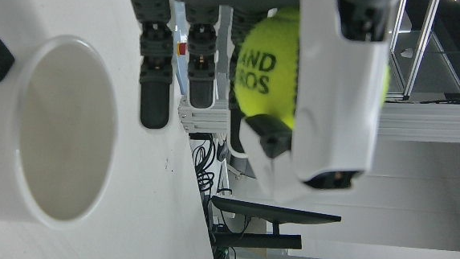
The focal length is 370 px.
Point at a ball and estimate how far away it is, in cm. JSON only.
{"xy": [266, 71], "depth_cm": 11.7}
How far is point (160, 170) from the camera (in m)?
0.592
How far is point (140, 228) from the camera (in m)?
0.512
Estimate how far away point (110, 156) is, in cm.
22.9
